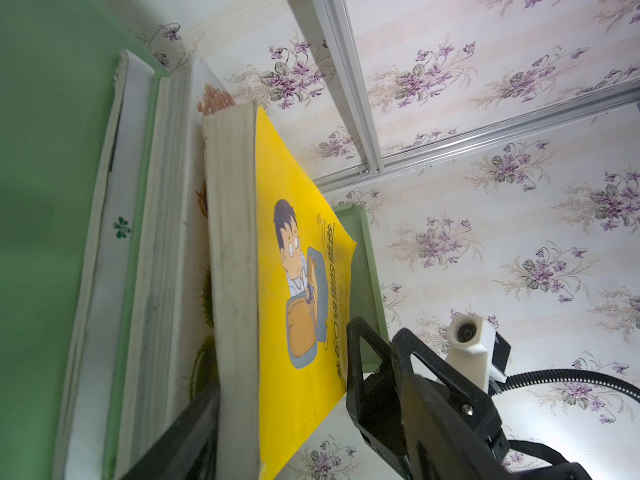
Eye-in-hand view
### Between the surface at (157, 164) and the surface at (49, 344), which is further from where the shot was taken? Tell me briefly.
The surface at (157, 164) is more distant.

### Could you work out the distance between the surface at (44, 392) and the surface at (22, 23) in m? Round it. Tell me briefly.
That's roughly 0.13 meters.

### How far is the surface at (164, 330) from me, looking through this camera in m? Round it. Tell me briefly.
Approximately 0.10 meters.

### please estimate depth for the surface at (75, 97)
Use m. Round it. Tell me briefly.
The depth is 0.12 meters.

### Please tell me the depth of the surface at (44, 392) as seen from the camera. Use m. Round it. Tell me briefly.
Approximately 0.09 meters.

